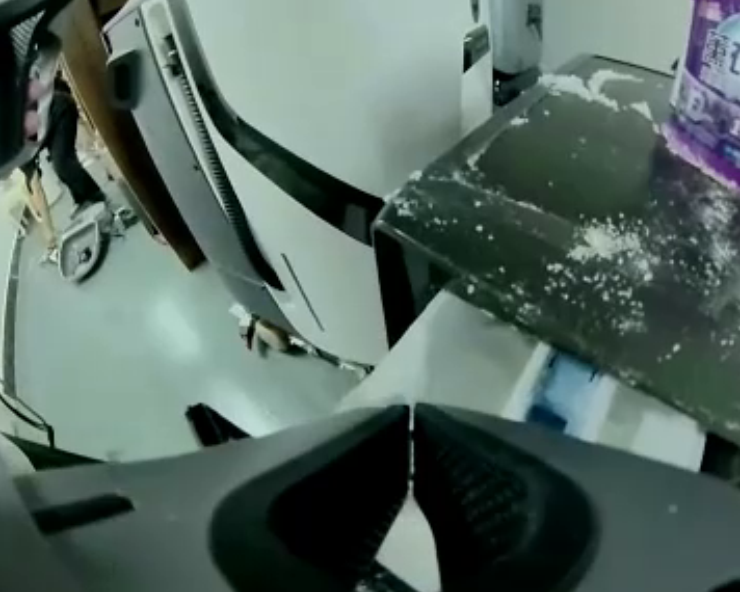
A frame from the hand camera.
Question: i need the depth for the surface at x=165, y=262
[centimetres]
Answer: That's 153.5 centimetres.

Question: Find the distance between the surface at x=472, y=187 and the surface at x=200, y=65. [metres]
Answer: Somewhere around 0.390 metres.

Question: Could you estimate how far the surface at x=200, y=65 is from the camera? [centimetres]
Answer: Maybe 31.2 centimetres.

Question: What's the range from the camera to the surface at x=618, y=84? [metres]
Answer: It's about 0.234 metres away.

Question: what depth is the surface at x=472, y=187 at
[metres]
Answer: Roughly 0.156 metres.

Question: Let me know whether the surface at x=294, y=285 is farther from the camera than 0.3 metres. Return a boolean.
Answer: True

